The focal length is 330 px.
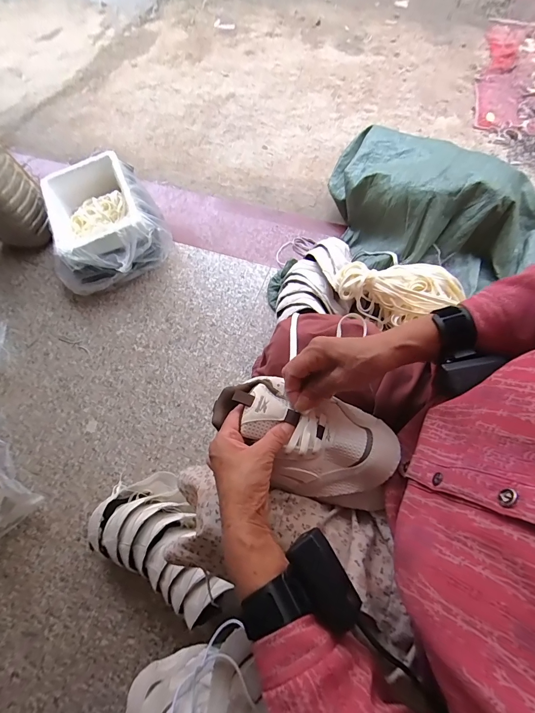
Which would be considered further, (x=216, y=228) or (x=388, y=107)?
(x=388, y=107)

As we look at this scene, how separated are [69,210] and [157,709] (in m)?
1.29

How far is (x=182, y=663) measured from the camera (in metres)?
0.54

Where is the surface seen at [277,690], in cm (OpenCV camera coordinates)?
(0.7, 23.8, 23.4)

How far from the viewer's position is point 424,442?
0.32 metres

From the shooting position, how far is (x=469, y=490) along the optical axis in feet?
0.78

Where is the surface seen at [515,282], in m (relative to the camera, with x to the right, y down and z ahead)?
(0.254, -0.076, 0.335)

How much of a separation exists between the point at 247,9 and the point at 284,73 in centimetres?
75.6

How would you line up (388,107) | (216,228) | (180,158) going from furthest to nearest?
1. (388,107)
2. (180,158)
3. (216,228)

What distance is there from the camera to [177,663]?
21.32 inches

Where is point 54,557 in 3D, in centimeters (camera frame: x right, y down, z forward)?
(-50.4, 47.5, 77.4)

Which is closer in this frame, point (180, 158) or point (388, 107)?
point (180, 158)

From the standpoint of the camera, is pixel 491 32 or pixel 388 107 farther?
pixel 491 32

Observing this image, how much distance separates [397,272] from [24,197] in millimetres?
1131

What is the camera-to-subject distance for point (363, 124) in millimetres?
1392

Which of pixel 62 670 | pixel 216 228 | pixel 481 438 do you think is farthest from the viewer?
pixel 216 228

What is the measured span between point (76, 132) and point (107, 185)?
567 mm

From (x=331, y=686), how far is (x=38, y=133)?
1933mm

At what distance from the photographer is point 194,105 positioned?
1.52 m

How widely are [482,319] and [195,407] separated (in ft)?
2.31

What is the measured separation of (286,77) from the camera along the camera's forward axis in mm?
1610

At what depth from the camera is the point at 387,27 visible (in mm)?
1828

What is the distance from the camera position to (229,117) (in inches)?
57.48
